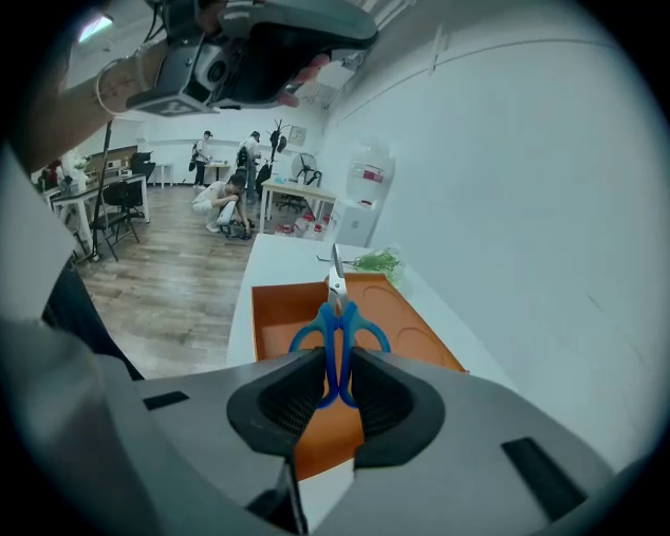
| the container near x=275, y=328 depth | 24.8cm. |
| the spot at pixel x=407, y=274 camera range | 57.0cm. |
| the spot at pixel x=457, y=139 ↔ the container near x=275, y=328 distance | 112.9cm. |
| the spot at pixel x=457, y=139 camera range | 57.8cm. |
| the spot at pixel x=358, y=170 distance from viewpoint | 107.9cm. |
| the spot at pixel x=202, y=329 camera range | 81.2cm. |
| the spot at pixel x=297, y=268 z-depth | 41.2cm. |
